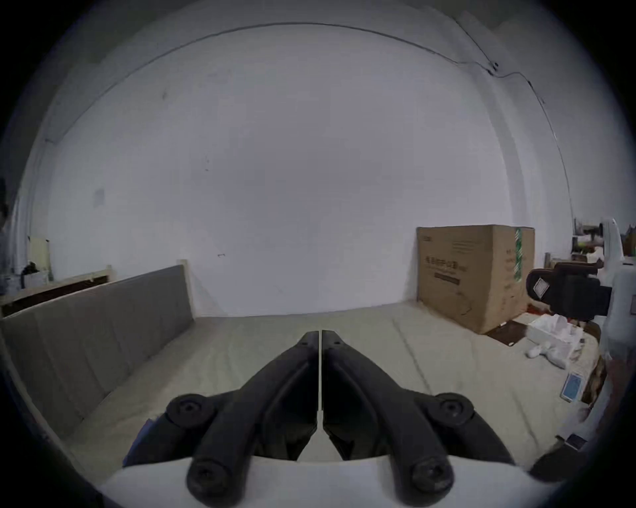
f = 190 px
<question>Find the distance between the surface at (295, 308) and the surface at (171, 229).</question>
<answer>97.4 cm</answer>
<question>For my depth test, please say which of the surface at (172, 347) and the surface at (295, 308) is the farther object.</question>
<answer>the surface at (295, 308)</answer>
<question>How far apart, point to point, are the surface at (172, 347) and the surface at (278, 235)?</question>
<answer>83.1 cm</answer>
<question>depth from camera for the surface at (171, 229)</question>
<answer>99.6 cm</answer>
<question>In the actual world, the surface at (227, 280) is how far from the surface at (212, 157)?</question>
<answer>80.3 cm</answer>
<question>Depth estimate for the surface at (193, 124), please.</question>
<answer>93.9 cm</answer>
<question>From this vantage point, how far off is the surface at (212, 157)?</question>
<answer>98.2 cm</answer>
